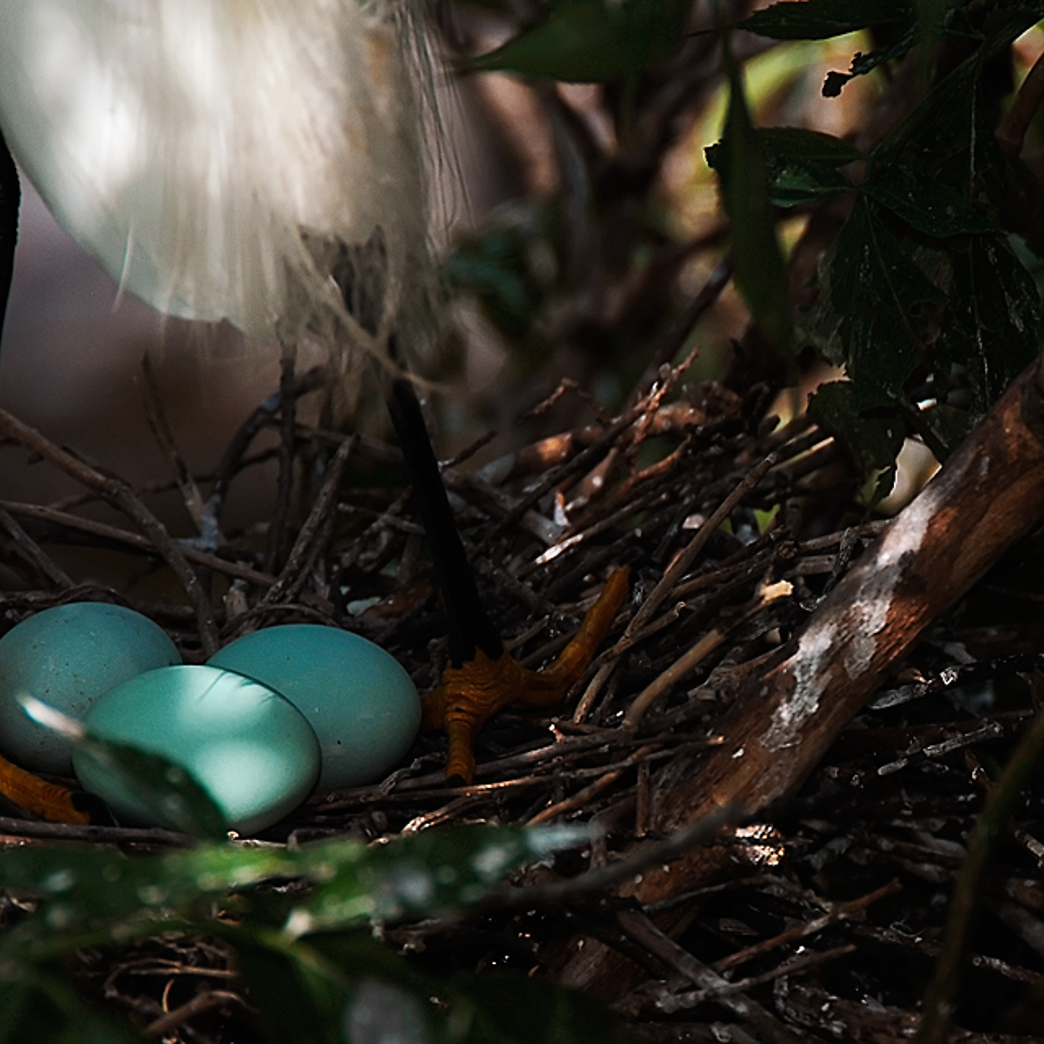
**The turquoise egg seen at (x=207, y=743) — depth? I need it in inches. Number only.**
12.9

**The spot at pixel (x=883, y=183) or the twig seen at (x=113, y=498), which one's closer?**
spot at pixel (x=883, y=183)

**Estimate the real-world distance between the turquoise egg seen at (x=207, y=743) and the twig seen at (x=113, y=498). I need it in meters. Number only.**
0.120

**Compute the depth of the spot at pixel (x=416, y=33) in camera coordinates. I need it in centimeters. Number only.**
32.7

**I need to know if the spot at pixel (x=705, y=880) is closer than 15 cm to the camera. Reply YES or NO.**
NO

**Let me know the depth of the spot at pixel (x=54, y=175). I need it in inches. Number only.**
12.6

